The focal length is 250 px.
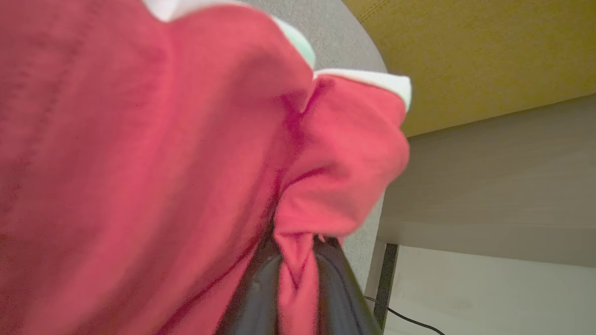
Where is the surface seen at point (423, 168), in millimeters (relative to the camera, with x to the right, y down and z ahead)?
(257, 2, 506)

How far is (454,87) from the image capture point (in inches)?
15.01

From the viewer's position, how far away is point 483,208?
0.395 meters

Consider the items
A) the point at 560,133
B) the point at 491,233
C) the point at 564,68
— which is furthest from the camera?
the point at 491,233

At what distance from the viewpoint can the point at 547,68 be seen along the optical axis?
307 millimetres

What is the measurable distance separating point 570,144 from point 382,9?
0.327 meters

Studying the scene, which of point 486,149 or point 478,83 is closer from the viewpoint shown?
point 478,83

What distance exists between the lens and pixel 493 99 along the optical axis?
0.377 m

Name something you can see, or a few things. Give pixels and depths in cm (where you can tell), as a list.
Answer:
- cable [424,326]
- garment [124,156]
- grey panel [499,192]: 38.7 cm

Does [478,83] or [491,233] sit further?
[491,233]

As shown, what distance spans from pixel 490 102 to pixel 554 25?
0.430 feet

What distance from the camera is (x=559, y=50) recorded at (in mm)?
284

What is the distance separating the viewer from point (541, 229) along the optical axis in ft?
1.114

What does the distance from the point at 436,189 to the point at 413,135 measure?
0.384 ft

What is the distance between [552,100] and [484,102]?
0.274ft

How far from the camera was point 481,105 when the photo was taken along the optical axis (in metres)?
0.394

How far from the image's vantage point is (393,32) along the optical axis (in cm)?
34.1

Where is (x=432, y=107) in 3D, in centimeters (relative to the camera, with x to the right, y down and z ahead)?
(23.0, -10.1, 43.0)
